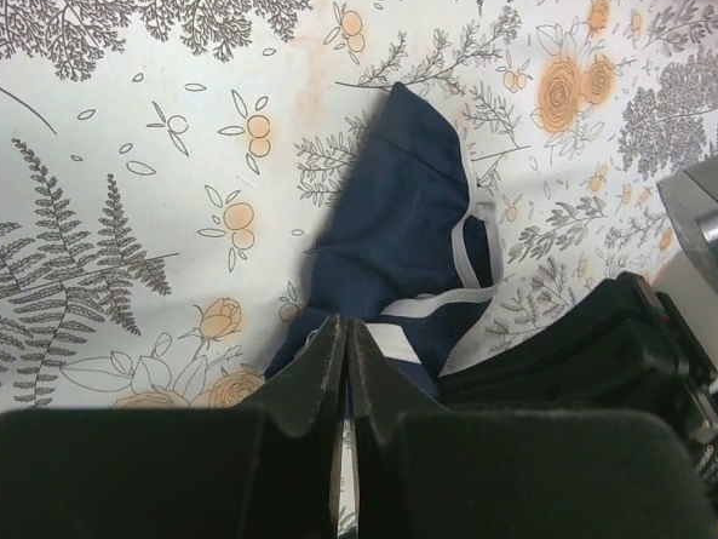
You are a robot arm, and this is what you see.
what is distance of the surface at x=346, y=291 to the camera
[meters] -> 0.211 meters
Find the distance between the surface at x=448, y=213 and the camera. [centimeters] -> 24.3 centimeters
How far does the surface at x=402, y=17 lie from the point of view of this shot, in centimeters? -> 21.3 centimeters
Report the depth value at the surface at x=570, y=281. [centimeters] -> 34.8 centimeters
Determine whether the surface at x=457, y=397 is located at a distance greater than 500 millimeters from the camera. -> no
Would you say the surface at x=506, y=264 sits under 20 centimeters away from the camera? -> no
